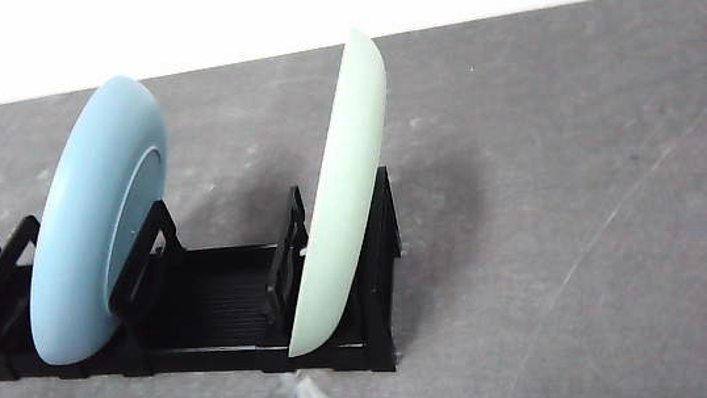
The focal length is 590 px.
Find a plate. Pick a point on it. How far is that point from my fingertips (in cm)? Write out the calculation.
Where the fingertips would meet: pixel (296, 395), depth ≈ 13.4 cm
Plate: pixel (107, 185), depth ≈ 33.3 cm
Ahead = object depth - fingertip depth = 33.3 - 13.4 = 19.9 cm
Right of the fingertips ≈ -10.6 cm
Down from the fingertips ≈ -8.0 cm
Distance = √(ahead² + right² + down²) = √(19.9² + (-10.6)² + (-8.0)²) = 23.9 cm
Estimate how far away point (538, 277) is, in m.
0.410
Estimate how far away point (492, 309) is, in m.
0.401
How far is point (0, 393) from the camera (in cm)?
46.7
